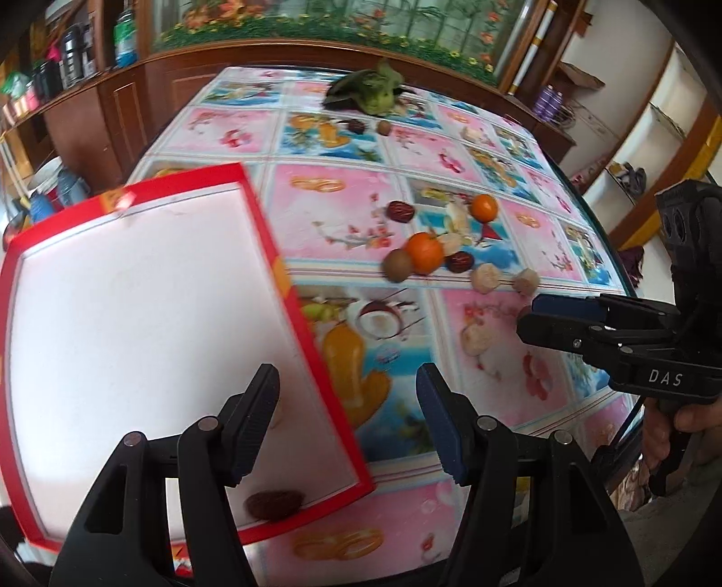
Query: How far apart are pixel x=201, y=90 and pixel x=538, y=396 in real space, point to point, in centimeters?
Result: 62.6 cm
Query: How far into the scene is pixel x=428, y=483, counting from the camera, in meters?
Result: 0.145 m
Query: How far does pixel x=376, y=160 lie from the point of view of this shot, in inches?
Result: 11.9 in
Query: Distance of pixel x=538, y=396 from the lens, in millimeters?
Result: 191 mm
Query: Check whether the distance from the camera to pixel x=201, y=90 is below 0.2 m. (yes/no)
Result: No
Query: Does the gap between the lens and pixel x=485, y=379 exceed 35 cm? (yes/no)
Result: No
